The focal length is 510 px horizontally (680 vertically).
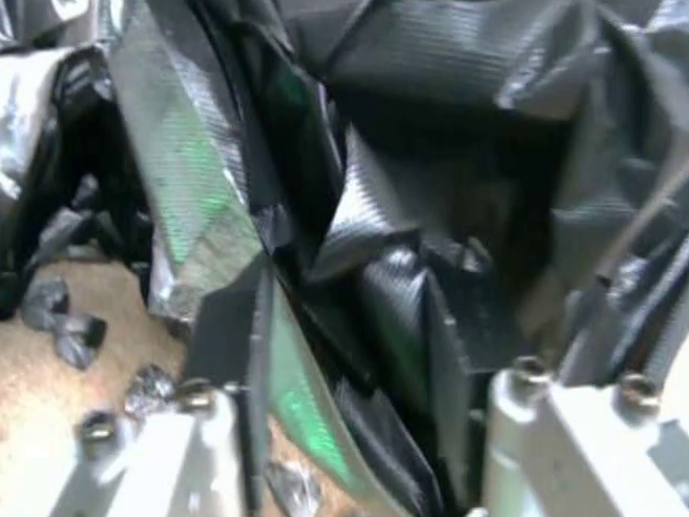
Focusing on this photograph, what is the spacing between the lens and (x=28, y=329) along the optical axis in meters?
0.512

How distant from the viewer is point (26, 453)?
0.432 m

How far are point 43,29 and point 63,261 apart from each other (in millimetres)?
206

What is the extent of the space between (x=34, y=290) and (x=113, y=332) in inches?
3.74

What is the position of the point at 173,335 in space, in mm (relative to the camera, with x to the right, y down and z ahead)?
(-198, 67, 579)

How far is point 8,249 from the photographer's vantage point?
1.678ft

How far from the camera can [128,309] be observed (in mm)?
584

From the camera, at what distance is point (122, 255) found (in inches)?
24.43

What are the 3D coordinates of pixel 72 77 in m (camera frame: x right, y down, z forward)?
(-0.289, -0.145, 0.512)

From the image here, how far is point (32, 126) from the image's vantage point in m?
0.478

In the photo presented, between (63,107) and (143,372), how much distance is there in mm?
228

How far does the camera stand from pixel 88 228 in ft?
1.953

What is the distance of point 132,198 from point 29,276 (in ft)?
0.427

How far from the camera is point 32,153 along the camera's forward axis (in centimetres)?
48.2

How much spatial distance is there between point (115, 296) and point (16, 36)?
9.63 inches

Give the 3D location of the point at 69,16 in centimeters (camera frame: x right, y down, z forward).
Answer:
(-33.8, -22.4, 59.0)

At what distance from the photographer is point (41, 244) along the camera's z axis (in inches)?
21.85
